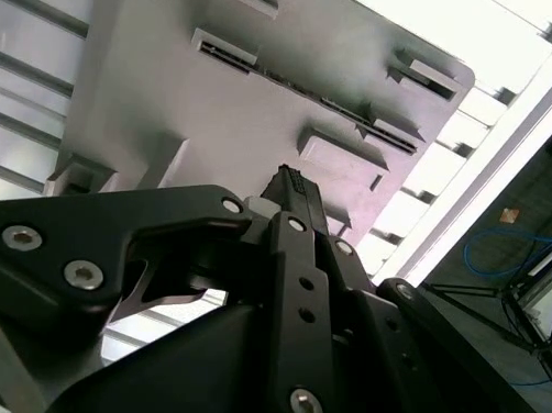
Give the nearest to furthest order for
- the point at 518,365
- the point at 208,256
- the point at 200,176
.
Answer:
the point at 208,256 < the point at 200,176 < the point at 518,365

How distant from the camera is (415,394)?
0.08 m

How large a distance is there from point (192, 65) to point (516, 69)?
7.52 inches

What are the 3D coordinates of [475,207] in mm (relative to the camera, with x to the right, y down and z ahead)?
(139, 1, 309)

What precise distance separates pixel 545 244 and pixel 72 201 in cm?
141.5

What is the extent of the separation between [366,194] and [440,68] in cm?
9.0

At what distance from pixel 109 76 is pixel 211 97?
0.206 feet

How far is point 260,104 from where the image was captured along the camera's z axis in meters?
0.27

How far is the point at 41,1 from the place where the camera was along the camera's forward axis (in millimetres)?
247

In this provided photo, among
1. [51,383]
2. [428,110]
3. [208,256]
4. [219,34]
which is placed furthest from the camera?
[428,110]

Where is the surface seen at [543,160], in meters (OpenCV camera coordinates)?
(0.681, -0.116, 1.131)

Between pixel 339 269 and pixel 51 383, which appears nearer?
pixel 51 383

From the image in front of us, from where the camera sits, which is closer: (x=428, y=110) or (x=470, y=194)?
(x=428, y=110)

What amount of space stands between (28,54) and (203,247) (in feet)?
0.73

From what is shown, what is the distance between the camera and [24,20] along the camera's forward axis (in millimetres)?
251

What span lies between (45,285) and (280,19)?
216 millimetres

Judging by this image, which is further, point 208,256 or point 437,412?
point 208,256

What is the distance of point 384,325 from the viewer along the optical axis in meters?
0.09

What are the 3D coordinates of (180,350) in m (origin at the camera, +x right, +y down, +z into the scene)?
(-0.016, 0.025, 0.073)

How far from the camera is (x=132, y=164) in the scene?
0.29m

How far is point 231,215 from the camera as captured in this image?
0.12 meters

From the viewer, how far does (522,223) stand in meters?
1.22

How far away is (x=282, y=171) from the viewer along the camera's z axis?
6.68 inches
